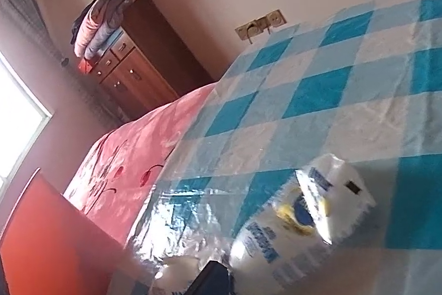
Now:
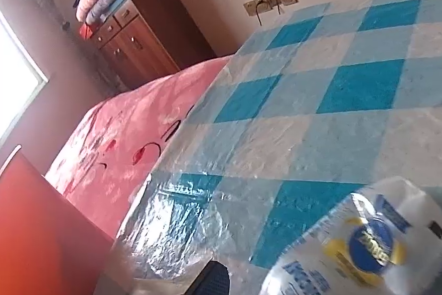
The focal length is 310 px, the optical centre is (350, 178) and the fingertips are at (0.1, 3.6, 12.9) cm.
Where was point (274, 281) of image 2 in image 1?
[239, 238]
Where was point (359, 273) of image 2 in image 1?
[300, 226]
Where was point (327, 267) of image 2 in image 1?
[276, 224]
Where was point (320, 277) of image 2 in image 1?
[269, 230]
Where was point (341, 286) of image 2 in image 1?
[284, 236]
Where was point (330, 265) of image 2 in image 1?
[278, 223]
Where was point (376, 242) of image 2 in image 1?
[310, 202]
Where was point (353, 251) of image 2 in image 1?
[296, 211]
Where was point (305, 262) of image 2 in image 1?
[261, 222]
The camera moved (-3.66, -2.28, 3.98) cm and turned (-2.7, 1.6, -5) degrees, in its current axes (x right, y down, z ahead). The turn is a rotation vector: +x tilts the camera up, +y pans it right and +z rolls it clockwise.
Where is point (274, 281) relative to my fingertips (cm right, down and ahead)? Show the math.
In image 1: (239, 238)
Lens distortion: small
Corrected for the turn = (239, 238) rotated by (2.7, -1.6, 5) degrees = (226, 213)
Disparity in y = 213 - 281 = -68 px
Pixels from centre = 213 - 178 = 35 px
Depth = (focal length · move down - pixels from centre · move ahead) / disparity = (310 · (-2.28) - 35 · 3.98) / (-68) = (-706.8 - 139.3) / (-68) = -846.1 / (-68) = 12.4 cm
Right of the camera ≈ -3.2 cm
Down from the camera ≈ 4.4 cm
Offset = (right, down, depth) - fingertips = (-3.2, 4.4, 12.4) - (0.1, 3.6, 12.9) = (-3.3, 0.8, -0.5) cm
Between the fingers? maybe
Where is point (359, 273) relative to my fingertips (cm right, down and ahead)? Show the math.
In image 1: (300, 226)
Lens distortion: small
Corrected for the turn = (300, 226) rotated by (2.7, -1.6, 5) degrees = (288, 206)
Disparity in x = 288 - 359 = -71 px
Pixels from centre = 288 - 350 = -62 px
Depth = (focal length · move right - pixels from centre · move ahead) / disparity = (310 · (-3.66) - (-62) · 3.98) / (-71) = (-1134.6 - (-246.76)) / (-71) = -887.84 / (-71) = 12.5 cm
Right of the camera = (x - centre x) · depth / focal length = (359 - 350) · 12.5 / 310 = 0.4 cm
Down from the camera = (y - centre y) · depth / focal length = (273 - 178) · 12.5 / 310 = 3.8 cm
Offset = (right, down, depth) - fingertips = (0.4, 3.8, 12.5) - (0.1, 3.6, 12.9) = (0.3, 0.2, -0.4) cm
Between the fingers? yes
